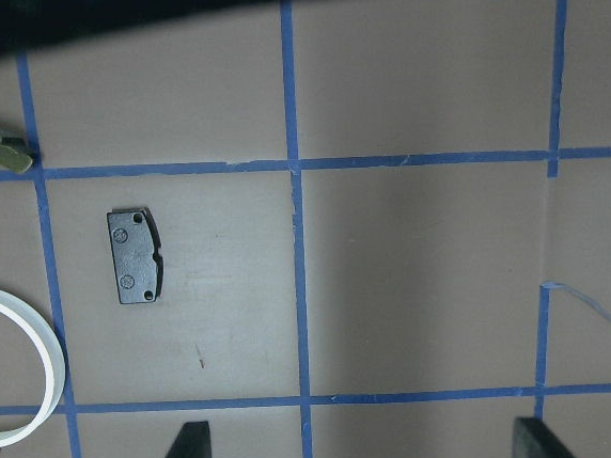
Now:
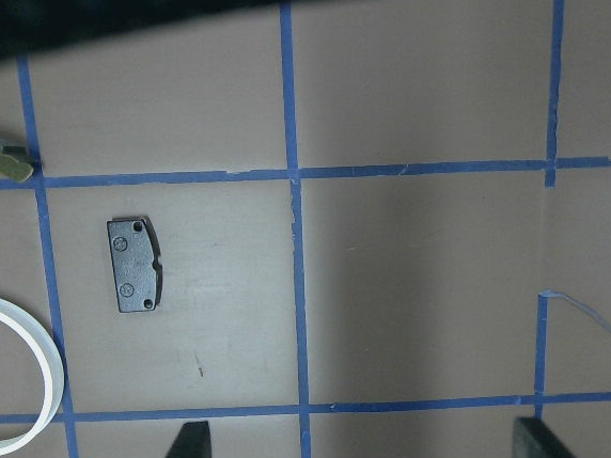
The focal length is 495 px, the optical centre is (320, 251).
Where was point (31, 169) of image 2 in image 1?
[30, 160]
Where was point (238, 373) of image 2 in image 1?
[239, 364]
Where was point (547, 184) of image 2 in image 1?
[549, 174]
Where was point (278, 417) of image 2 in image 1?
[279, 409]
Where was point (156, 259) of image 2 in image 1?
[156, 251]
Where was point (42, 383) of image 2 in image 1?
[43, 375]
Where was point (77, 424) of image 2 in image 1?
[78, 415]
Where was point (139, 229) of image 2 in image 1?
[139, 220]
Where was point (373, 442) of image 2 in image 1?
[374, 433]
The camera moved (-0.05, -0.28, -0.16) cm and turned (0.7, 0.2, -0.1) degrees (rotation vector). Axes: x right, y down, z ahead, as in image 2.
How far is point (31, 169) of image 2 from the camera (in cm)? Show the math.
In image 1: (30, 160)
Lens distortion: small
With the camera's turn undone = (30, 160) rotated by (-0.7, -0.2, 0.1) degrees = (28, 166)
Parallax in x = 28 − 31 = -3 px, too small to triangulate
Depth ≈ 44.7 cm
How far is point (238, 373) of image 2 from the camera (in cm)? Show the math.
In image 1: (239, 364)
Lens distortion: small
With the camera's turn undone = (239, 364) rotated by (-0.7, -0.2, 0.1) degrees = (237, 370)
Parallax in y = 370 − 373 = -3 px, too small to triangulate
Depth ≈ 50.2 cm
